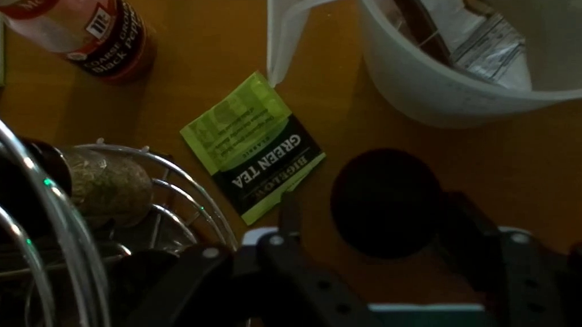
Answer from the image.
the spot at pixel (462, 157) depth (cm) = 25
farther from lens, the spot at pixel (208, 235) or the red-capped Black Pepper bottle at (69, 20) = spot at pixel (208, 235)
farther item, the spot at pixel (47, 44) vs the spot at pixel (119, 140) = spot at pixel (119, 140)
real distance the spot at pixel (119, 140) to the red-capped Black Pepper bottle at (69, 20) (cm) = 9
deeper of the spot at pixel (452, 135) and the spot at pixel (494, 227) = spot at pixel (452, 135)
point-to-point distance the spot at pixel (47, 44)–the spot at pixel (452, 135) (cm) = 24
the spot at pixel (12, 7) distance to camera (cm) = 19
distance from the spot at pixel (462, 157) to the spot at pixel (208, 235) (cm) = 17
